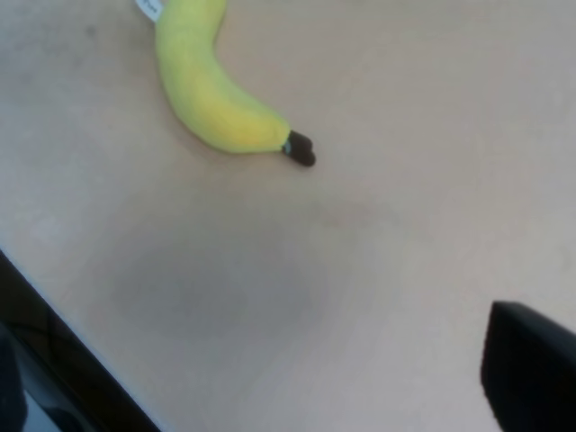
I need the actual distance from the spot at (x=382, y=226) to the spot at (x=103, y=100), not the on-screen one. ~9.6 inches.
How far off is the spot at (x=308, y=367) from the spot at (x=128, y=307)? ~5.0 inches.
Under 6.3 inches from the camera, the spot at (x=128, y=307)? No.
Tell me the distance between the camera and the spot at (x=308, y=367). ~14.1 inches.
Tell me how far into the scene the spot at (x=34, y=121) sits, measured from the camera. ~17.1 inches.
